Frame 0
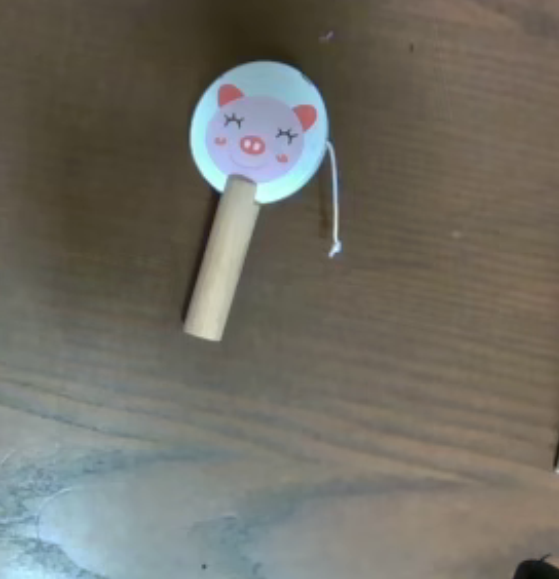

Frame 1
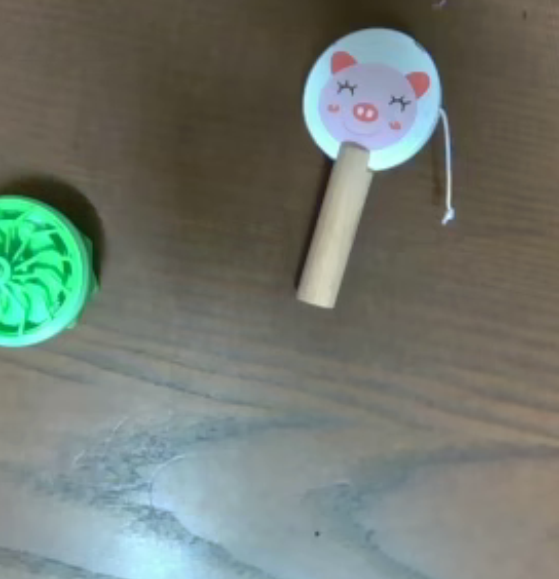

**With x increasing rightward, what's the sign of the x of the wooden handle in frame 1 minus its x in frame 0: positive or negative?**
Positive

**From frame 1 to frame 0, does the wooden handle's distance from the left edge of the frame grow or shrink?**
Shrink

